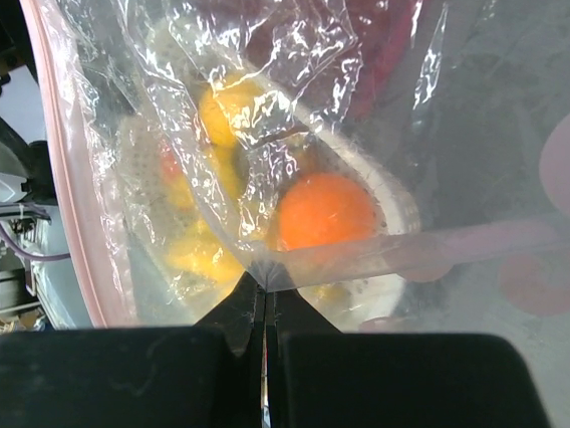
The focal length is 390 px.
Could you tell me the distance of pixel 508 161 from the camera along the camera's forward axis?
0.269m

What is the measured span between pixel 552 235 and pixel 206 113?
0.937 feet

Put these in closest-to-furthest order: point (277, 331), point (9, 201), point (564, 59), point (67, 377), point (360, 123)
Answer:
point (67, 377) → point (277, 331) → point (564, 59) → point (360, 123) → point (9, 201)

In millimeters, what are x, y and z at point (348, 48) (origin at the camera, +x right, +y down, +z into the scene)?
(51, -133, 321)

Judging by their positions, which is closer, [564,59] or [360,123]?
[564,59]

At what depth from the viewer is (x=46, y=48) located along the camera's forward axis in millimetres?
167

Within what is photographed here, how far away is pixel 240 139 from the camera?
352 mm

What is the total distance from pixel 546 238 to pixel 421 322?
0.364ft

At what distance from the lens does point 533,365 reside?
0.271 metres

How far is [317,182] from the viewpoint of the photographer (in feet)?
1.074

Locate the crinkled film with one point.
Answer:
(255, 103)

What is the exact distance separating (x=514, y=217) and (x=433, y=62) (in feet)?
0.415

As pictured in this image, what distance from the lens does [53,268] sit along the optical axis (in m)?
0.935

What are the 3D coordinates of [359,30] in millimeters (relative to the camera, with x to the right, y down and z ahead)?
(59, -145, 315)

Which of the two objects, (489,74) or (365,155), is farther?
(365,155)

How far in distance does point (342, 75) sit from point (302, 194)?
0.340 ft

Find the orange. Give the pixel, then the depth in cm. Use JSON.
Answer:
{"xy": [326, 209], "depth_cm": 31.5}

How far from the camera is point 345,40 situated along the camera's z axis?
321mm

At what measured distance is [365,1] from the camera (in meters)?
0.307
